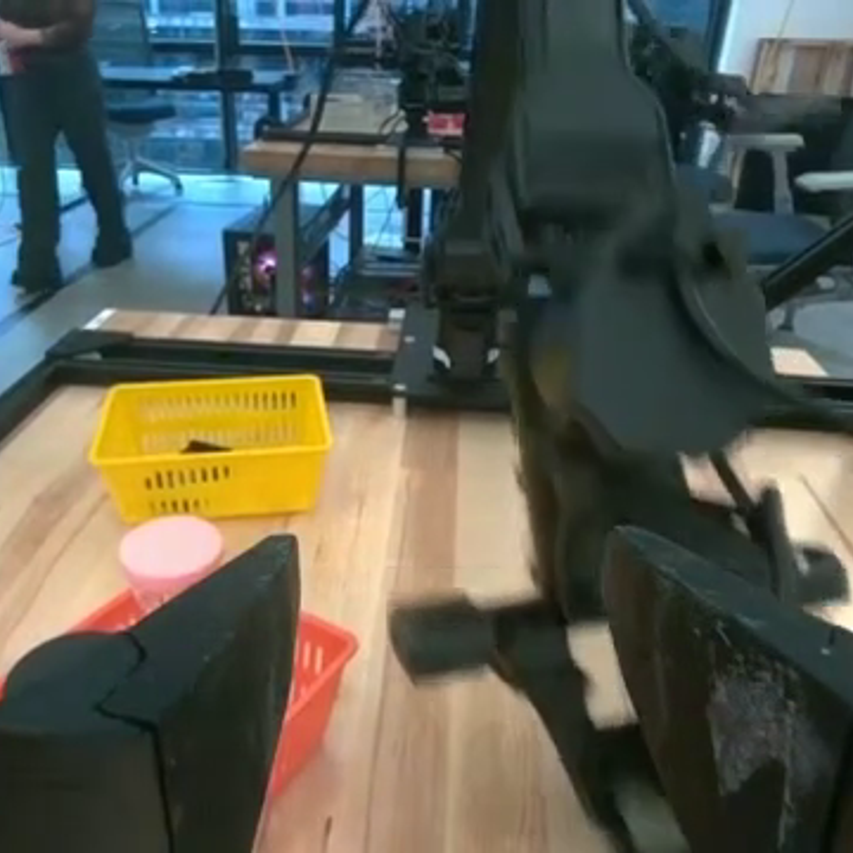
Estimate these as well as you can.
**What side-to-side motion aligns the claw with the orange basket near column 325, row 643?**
4.0 cm left

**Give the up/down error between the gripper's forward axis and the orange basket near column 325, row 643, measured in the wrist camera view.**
15.2 cm down

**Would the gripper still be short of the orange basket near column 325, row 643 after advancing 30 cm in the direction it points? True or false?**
false

